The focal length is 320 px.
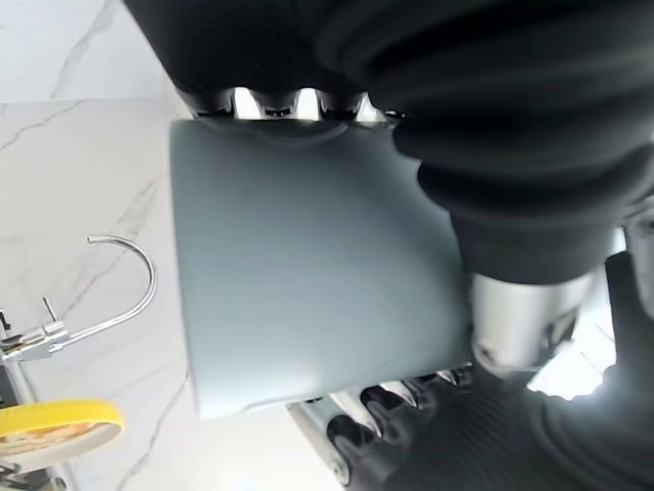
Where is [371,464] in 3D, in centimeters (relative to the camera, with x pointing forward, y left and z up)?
(10.6, -1.3, -6.7)

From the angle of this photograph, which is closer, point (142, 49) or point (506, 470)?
point (506, 470)

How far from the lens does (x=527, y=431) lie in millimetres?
94

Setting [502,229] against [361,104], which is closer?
[502,229]

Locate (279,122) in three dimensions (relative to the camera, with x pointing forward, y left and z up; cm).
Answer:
(9.0, 1.5, 4.0)

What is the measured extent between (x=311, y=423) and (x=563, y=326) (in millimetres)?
92

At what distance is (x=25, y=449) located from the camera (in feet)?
1.091

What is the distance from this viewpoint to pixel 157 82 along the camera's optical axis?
1.288m

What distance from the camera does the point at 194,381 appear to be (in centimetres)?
7.2

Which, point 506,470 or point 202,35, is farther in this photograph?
point 506,470

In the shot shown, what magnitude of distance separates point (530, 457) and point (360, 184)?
9.0 cm

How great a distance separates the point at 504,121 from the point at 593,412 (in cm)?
8.1

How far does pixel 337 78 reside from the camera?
0.080 metres

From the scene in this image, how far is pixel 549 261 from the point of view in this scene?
0.062 meters

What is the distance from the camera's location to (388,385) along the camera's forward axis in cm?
11.7

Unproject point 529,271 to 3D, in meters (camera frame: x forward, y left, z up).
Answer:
(0.064, -0.039, -0.002)

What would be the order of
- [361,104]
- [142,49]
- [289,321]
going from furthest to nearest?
[142,49]
[361,104]
[289,321]

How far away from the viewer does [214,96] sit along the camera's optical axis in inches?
3.43

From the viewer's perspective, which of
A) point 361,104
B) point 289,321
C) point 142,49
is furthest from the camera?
point 142,49

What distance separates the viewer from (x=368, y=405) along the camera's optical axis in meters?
0.117

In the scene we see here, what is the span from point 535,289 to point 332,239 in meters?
0.045

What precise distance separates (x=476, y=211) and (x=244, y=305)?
2.06 inches

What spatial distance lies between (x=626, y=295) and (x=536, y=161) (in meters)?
0.056
